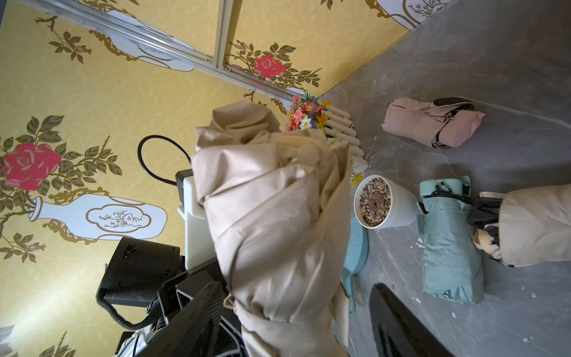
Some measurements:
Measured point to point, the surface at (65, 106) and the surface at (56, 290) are 49.5 cm apart.
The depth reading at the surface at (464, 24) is 36.1 cm.
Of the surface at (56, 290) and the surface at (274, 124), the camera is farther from the surface at (56, 290).
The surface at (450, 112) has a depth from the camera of 31.0 cm.
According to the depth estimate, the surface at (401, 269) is 37.8 cm from the camera.
